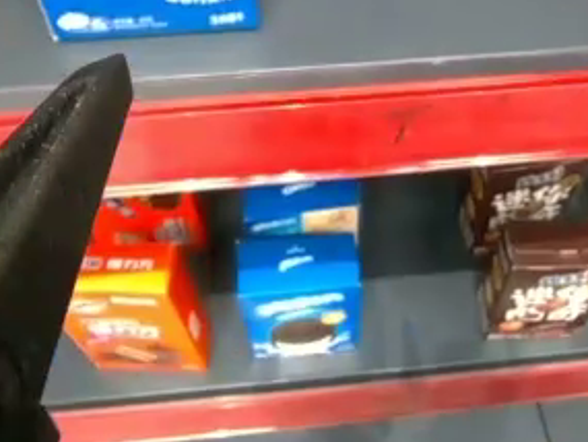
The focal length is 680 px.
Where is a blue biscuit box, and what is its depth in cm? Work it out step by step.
Location: (300, 271)
Endpoints: (240, 296), (360, 296)
Apparent span = 360 - 240 = 120 px
True span ≈ 9.7 cm
Distance from the camera = focal length * true span / apparent span = 680 * 9.7 / 120 = 55.0 cm
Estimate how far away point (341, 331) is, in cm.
59.9
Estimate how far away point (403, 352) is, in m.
0.626
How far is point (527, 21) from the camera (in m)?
0.298
